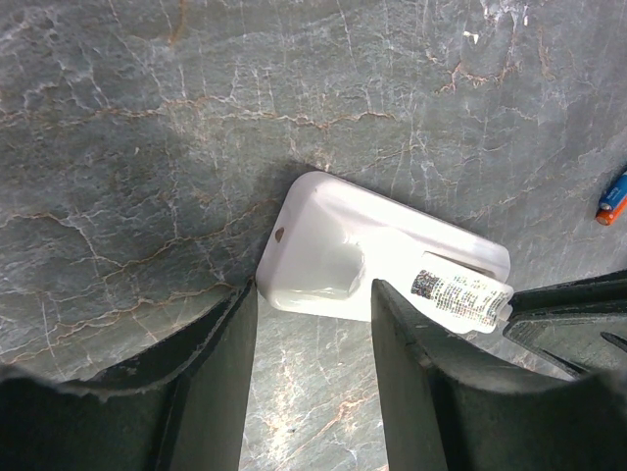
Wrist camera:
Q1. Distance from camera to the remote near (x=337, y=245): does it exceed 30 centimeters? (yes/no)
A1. No

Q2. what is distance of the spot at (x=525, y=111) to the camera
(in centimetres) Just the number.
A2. 20.0

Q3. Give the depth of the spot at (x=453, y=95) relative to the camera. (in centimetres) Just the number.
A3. 17.0

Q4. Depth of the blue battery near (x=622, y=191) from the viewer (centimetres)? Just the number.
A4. 27.9

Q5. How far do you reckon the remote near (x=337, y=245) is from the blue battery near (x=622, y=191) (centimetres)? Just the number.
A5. 24.3

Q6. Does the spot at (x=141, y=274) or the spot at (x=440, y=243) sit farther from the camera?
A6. spot at (x=440, y=243)

